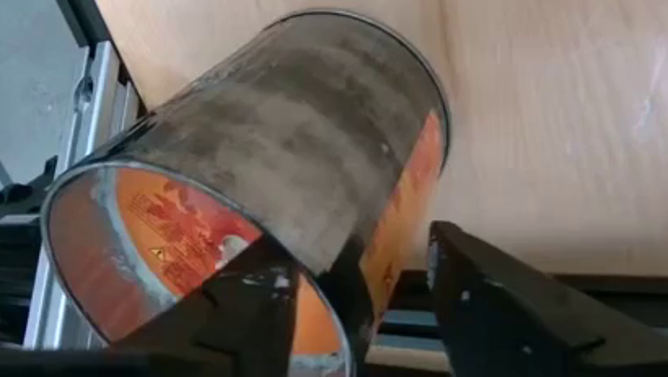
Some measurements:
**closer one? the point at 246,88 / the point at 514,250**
the point at 246,88

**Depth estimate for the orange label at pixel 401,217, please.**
5.2 inches

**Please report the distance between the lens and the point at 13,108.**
60.3 inches

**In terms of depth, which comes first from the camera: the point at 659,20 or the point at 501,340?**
the point at 501,340

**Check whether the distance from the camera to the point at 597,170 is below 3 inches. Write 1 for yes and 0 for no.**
0

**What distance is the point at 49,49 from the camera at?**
52.4 inches

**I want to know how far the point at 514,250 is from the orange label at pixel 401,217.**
3.1 inches

